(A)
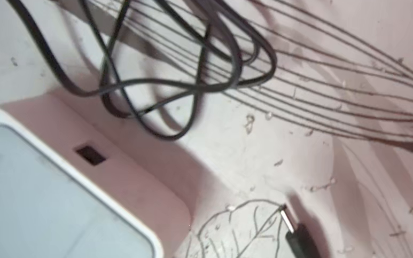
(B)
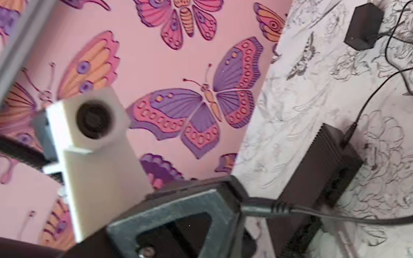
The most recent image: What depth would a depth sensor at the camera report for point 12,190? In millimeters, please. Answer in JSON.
{"estimate_mm": 699}
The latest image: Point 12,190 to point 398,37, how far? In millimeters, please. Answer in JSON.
{"estimate_mm": 630}
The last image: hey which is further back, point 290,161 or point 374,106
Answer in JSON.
{"estimate": "point 290,161"}
